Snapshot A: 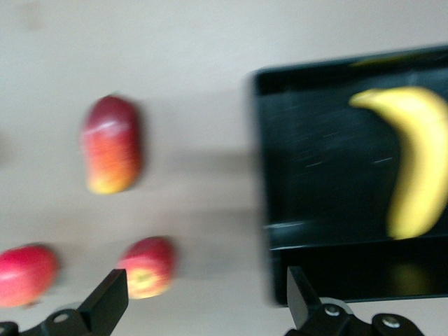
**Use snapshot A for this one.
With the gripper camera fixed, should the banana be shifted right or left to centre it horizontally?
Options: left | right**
left

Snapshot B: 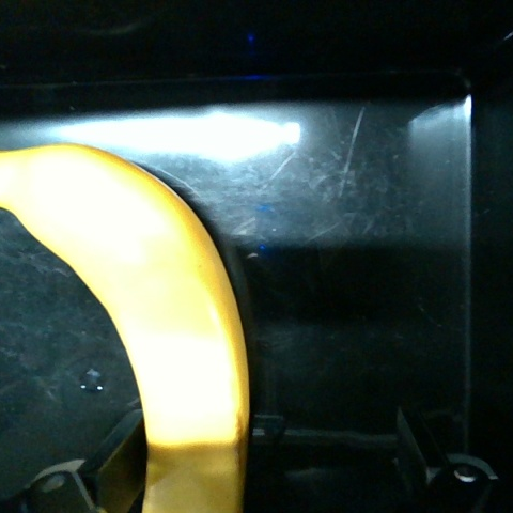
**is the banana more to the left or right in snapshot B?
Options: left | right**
left

